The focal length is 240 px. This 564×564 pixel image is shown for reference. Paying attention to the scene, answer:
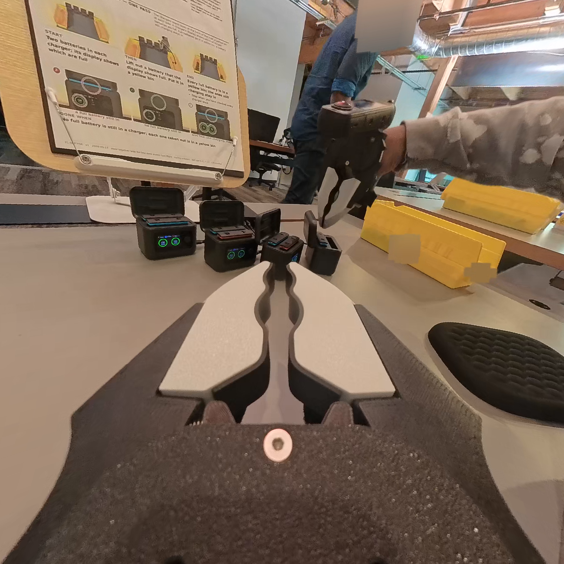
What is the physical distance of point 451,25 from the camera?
3.873 meters

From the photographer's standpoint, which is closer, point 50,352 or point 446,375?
point 50,352

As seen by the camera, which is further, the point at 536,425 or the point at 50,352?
the point at 536,425

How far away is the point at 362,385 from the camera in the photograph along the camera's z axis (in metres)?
0.065

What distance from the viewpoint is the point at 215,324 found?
8.4 cm

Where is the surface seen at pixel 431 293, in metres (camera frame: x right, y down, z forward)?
(0.281, 0.021, 0.445)

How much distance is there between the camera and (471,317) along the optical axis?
39.1cm

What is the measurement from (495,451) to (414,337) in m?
0.135

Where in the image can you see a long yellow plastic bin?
(427, 241)

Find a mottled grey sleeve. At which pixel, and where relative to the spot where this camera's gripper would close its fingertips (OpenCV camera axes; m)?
[488,146], offset (0.274, -0.170, 0.169)

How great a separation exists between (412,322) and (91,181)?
3.752 m

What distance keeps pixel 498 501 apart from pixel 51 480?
0.661 feet

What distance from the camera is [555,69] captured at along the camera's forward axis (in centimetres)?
348.1

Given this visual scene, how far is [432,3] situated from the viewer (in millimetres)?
3630

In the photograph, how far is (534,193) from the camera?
674 mm

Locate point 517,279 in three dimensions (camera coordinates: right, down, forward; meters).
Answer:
(0.604, -0.006, 0.608)

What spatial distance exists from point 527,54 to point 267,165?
4.352 meters

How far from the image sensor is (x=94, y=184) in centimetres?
277.2
